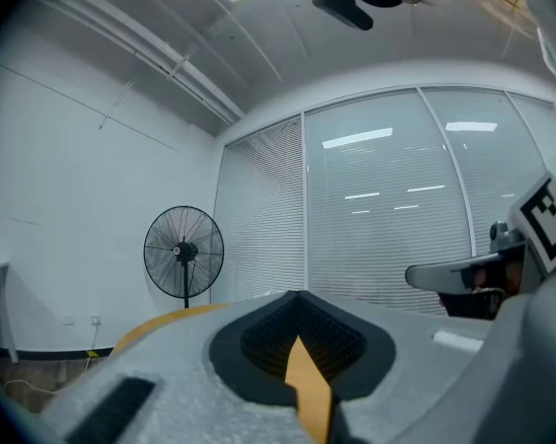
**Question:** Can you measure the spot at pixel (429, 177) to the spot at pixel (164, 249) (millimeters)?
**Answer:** 2055

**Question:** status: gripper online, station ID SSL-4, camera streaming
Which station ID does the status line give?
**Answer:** SSL-4

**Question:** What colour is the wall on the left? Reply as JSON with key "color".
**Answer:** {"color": "white"}

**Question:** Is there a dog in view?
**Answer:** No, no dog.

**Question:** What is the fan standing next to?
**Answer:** The fan is standing next to the glass partition with blinds.

